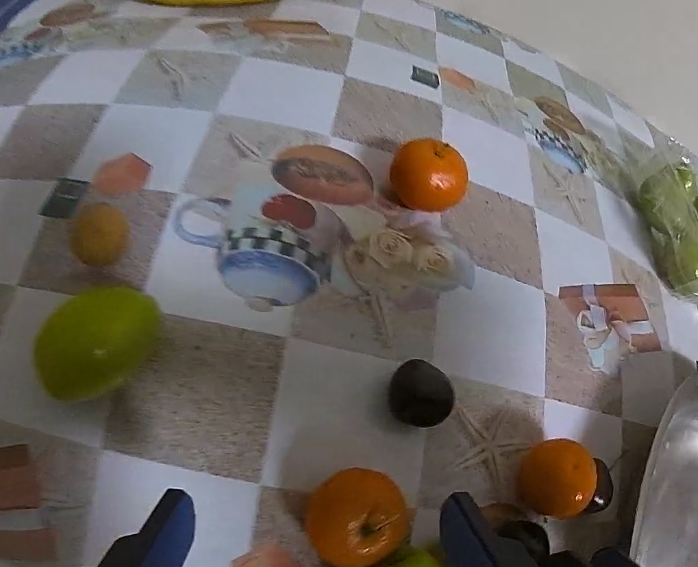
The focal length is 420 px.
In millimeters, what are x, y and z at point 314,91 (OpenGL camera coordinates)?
(-19, 123, -247)

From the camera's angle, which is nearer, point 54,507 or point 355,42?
point 54,507

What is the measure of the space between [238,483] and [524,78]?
38.6 cm

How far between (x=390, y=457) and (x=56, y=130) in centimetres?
25.6

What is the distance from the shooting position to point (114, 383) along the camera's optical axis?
0.427ft

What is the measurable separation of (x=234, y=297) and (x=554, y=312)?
17.2cm

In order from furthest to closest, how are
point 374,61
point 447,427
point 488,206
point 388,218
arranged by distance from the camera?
1. point 374,61
2. point 488,206
3. point 388,218
4. point 447,427

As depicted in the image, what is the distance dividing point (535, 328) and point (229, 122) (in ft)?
0.66

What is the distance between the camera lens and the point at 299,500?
147 millimetres

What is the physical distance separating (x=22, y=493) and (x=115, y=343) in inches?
3.20

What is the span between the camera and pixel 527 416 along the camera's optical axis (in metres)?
0.19

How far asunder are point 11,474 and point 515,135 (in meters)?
0.36

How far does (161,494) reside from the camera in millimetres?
134

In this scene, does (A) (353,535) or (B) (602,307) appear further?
(B) (602,307)

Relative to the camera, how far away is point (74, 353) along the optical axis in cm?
11.9

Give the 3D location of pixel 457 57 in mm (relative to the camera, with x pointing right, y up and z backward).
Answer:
(92, 197, -313)

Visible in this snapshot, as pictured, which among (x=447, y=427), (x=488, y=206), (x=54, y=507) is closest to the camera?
(x=54, y=507)

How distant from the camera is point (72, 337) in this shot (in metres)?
0.12

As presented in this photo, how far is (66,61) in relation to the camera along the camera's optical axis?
224 millimetres

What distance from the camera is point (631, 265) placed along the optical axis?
26.4cm

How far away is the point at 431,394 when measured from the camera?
0.520 ft

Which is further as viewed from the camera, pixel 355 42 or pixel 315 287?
pixel 355 42

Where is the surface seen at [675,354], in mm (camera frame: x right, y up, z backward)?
(247, -35, -245)
